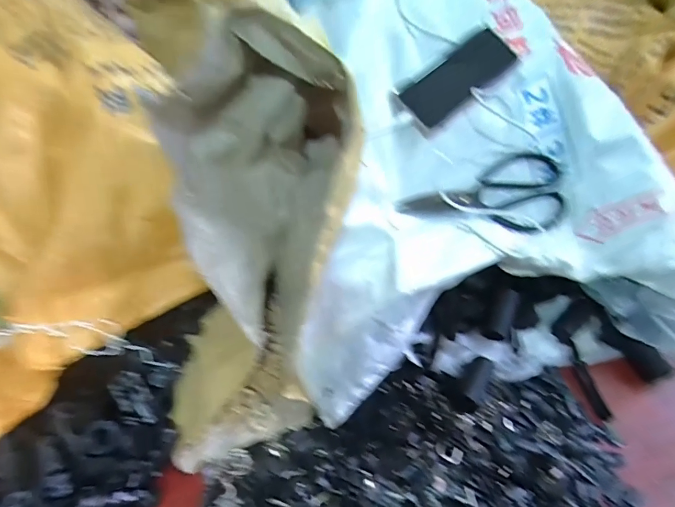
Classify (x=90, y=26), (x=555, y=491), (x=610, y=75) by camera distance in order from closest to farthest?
(x=555, y=491)
(x=90, y=26)
(x=610, y=75)

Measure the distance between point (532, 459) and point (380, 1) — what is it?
1.818 ft

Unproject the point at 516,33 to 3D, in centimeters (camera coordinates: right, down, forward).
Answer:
(24.5, -30.0, 54.8)

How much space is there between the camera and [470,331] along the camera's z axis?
0.494 m

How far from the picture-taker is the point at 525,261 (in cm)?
44.0

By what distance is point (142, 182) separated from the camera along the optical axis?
0.423 m

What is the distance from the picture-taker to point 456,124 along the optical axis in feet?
1.679

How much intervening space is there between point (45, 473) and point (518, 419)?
0.452 meters

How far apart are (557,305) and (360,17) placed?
446 millimetres

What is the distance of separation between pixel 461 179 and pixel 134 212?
38.5 centimetres

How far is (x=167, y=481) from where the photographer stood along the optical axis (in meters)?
0.382

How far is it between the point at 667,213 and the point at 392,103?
1.094 ft

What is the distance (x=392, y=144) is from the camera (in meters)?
0.501

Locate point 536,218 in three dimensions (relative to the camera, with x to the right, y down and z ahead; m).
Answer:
(0.246, -0.044, 0.495)

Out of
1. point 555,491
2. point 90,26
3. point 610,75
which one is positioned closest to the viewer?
point 555,491

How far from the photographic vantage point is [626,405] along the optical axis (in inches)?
18.61

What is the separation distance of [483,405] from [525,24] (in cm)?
51.2

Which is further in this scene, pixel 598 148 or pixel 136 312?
pixel 598 148

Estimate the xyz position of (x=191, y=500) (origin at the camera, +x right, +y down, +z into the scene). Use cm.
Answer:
(-13.8, 23.5, 38.1)

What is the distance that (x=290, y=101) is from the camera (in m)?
0.363

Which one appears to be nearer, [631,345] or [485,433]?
[485,433]

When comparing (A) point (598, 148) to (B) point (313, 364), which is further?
(A) point (598, 148)

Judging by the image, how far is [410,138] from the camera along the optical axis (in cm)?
50.6
